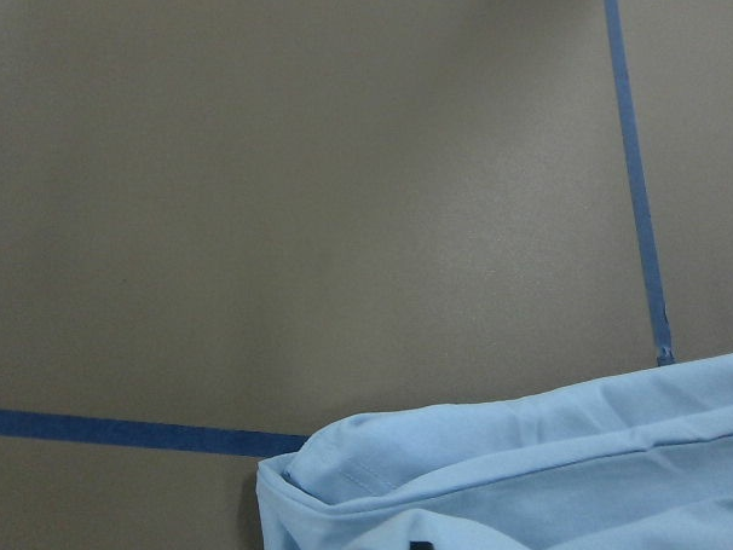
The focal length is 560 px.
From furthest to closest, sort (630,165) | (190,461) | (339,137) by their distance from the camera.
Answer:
1. (630,165)
2. (339,137)
3. (190,461)

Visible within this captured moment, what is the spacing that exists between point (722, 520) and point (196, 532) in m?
0.226

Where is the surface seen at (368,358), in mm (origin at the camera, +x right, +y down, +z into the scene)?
(1, 38, 259)

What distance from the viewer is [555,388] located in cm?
26.9

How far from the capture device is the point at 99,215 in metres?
0.263

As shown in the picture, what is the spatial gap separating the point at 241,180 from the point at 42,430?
141mm

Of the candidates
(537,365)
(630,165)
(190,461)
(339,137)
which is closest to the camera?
(190,461)

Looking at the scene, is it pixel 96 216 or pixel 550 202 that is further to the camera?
pixel 550 202

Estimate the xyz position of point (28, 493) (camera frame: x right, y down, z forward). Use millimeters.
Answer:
(-131, 85, 216)

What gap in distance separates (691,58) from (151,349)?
375 mm

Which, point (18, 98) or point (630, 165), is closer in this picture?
point (18, 98)

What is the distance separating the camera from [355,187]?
0.291 metres

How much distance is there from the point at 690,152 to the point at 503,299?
0.163 meters

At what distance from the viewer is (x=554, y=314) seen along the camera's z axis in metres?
0.284

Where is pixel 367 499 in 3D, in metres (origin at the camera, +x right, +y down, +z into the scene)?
(0.000, 0.089, 0.224)

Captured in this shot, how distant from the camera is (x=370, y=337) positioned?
0.263 meters

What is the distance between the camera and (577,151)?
0.325 meters

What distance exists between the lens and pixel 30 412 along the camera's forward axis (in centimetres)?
22.7

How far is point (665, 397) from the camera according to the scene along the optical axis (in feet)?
0.893

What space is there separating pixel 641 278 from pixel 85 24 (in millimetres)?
328

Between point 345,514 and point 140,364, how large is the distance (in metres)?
0.106

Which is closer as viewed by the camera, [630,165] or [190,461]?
[190,461]

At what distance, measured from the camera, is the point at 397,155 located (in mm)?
303
